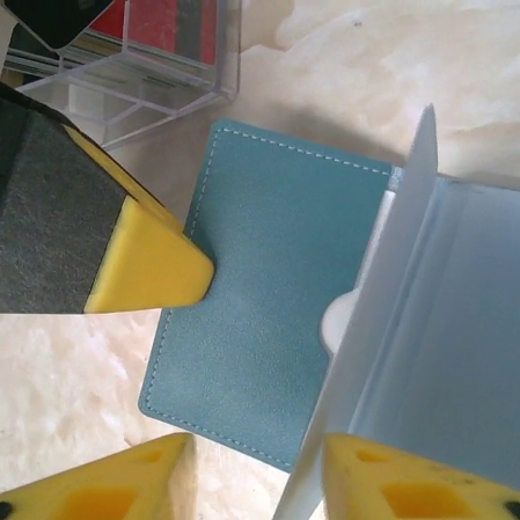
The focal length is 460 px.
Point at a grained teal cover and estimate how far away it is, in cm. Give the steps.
Position in the image: (284, 209)
Edges: (221, 442), (303, 142)
Apparent span = √((303 − 221)² + (442 − 142)²) = 311 px
True span ≈ 9.8 cm
Distance from the camera = focal length × true span / apparent span = 460 × 9.8 / 311 = 14.5 cm
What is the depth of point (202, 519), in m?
0.18
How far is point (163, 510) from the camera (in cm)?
7.0
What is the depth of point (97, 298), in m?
0.13
